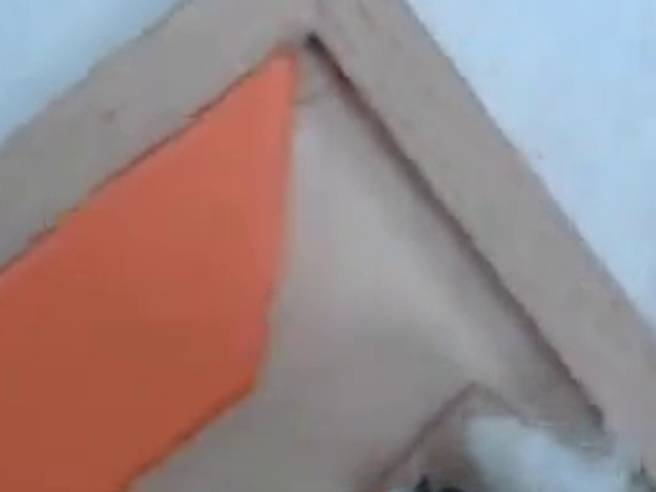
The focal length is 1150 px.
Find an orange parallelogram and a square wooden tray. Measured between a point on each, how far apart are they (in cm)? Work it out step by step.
Orange parallelogram: pixel (98, 349), depth ≈ 12.0 cm
Square wooden tray: pixel (524, 257), depth ≈ 12.4 cm
Difference across the image ≈ 4.5 cm
Depth difference = 12.4 − 12.0 = 0.4 cm
Total distance = √(difference across the image² + depth difference²) = √(4.5² + 0.4²) = 4.5 cm
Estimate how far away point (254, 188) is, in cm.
12.0
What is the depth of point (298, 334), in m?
0.124
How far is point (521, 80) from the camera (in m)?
0.124
